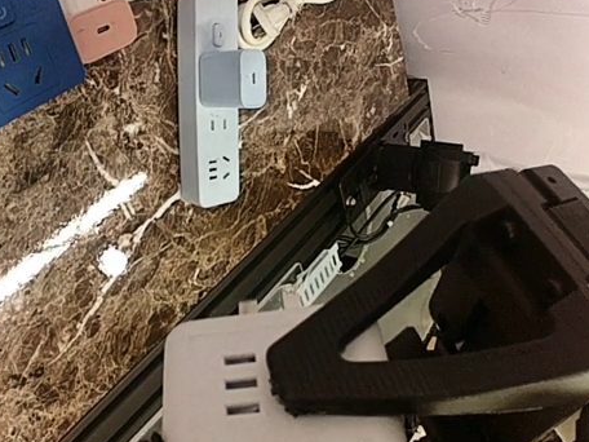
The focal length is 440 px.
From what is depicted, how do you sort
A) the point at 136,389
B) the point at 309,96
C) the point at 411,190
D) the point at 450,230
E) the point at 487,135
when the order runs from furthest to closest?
1. the point at 487,135
2. the point at 411,190
3. the point at 309,96
4. the point at 136,389
5. the point at 450,230

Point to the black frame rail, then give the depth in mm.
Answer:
(308, 243), 514 mm

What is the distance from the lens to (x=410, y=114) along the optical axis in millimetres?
663

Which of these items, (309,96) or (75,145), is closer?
(75,145)

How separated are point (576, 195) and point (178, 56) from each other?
295mm

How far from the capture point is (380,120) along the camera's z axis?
1.971 ft

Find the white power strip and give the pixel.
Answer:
(207, 145)

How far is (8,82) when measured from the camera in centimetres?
15.5

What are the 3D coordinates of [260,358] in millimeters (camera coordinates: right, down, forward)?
(-8, 32, 100)

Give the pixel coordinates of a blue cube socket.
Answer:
(4, 48)

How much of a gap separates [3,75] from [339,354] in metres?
0.171

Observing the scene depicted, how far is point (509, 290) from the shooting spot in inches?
4.12

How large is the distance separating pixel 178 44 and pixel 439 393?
12.41 inches

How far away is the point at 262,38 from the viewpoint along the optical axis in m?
0.361

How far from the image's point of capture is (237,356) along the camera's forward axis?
10.1 centimetres

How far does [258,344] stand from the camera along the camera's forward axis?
0.102 meters

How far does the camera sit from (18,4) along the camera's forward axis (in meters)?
0.149

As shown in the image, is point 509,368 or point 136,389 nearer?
point 509,368

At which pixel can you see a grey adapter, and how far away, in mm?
[231,79], 295 mm

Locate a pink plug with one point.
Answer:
[103,27]

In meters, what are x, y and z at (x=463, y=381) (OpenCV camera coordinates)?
(0.036, 0.034, 0.086)

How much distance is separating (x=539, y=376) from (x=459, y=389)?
0.019 m
